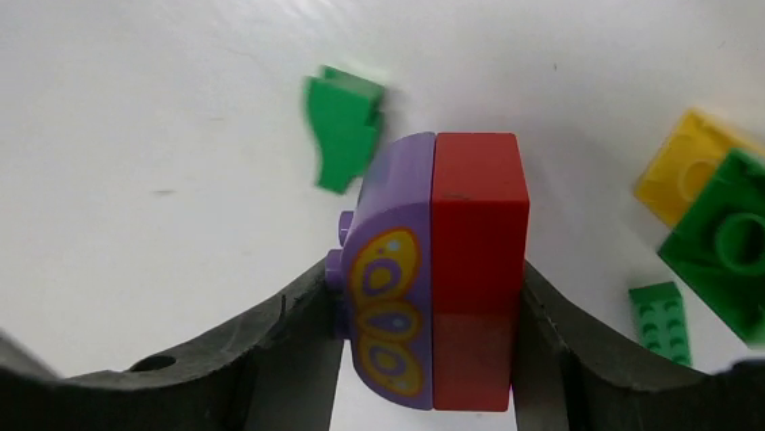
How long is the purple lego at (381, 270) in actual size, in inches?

around 2.4 in

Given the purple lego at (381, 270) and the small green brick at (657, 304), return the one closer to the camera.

Closer: the purple lego

